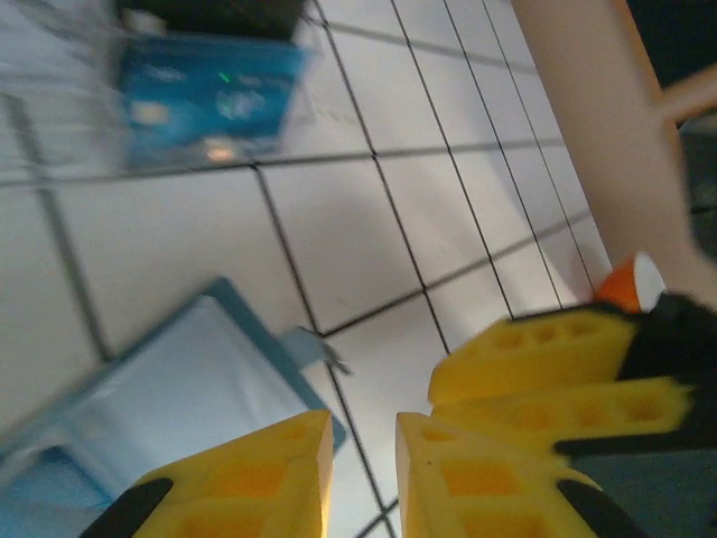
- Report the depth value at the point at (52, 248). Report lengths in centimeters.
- 16.6 centimeters.
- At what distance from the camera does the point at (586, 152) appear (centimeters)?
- 61.2 centimeters.
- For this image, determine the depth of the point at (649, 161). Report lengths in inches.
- 22.5 inches.
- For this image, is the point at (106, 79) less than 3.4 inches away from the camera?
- No.
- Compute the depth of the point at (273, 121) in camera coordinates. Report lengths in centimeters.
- 22.8 centimeters.
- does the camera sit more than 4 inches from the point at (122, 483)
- Yes.
